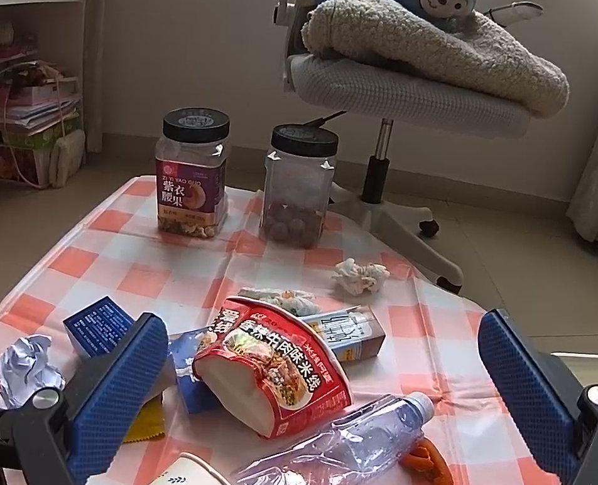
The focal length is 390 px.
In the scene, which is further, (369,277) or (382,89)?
(382,89)

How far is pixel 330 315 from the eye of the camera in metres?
0.395

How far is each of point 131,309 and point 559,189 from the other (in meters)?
1.656

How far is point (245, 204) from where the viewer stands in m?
0.644

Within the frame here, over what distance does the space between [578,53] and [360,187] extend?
42.09 inches

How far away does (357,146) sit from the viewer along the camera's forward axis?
1386 millimetres

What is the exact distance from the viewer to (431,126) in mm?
603

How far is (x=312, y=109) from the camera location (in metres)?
1.314

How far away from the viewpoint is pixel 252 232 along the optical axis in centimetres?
57.4

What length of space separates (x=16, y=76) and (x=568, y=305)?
6.125 feet

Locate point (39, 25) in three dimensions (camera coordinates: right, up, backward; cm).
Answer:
(-99.5, 77.8, -104.0)

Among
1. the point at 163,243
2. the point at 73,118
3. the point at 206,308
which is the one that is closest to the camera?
the point at 206,308

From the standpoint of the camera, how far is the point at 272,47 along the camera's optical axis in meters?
1.199

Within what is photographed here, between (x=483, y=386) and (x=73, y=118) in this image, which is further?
(x=73, y=118)

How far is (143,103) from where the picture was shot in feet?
4.271

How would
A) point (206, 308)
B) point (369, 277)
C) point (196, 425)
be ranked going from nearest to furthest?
point (196, 425)
point (206, 308)
point (369, 277)

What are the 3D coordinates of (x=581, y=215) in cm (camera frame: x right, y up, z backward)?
(110.8, 8.3, -123.0)

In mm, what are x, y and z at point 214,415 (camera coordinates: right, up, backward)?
(-76, -154, -315)

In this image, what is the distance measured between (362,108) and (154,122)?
1.036 m

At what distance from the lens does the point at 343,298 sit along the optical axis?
478 mm

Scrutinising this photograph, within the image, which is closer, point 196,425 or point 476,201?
point 196,425

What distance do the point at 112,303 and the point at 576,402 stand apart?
36.6 cm

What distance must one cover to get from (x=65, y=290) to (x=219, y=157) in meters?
0.264
